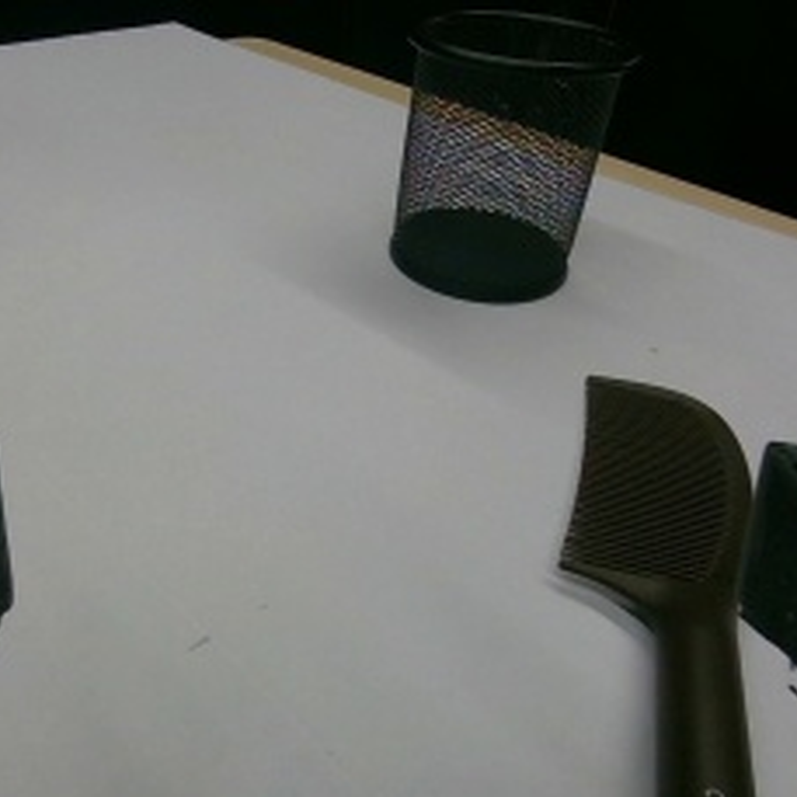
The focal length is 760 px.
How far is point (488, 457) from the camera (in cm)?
25.1
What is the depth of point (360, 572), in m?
0.210
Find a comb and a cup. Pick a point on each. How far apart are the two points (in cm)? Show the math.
Comb: pixel (656, 534), depth ≈ 21.9 cm
Cup: pixel (516, 74), depth ≈ 26.9 cm
Gap in the image plane ≈ 15.8 cm
Depth gap = 26.9 - 21.9 = 5.0 cm
Total distance = sqrt(gap in the image plane^2 + depth gap^2) = sqrt(15.8^2 + 5.0^2) = 16.6 cm
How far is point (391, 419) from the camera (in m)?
0.264
